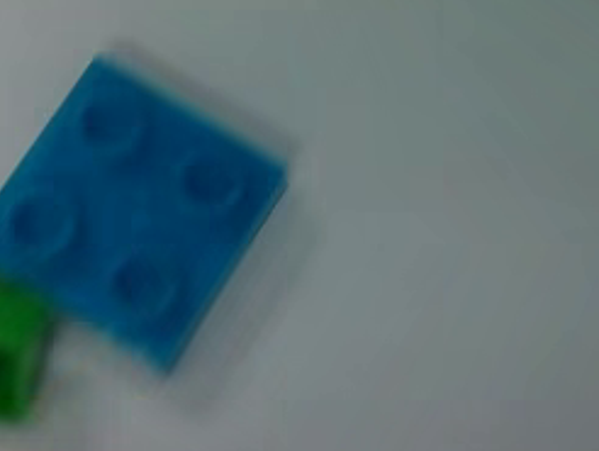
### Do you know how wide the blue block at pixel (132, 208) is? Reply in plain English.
My estimate is 3.1 cm.

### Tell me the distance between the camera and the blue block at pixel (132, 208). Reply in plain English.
About 19.3 cm.

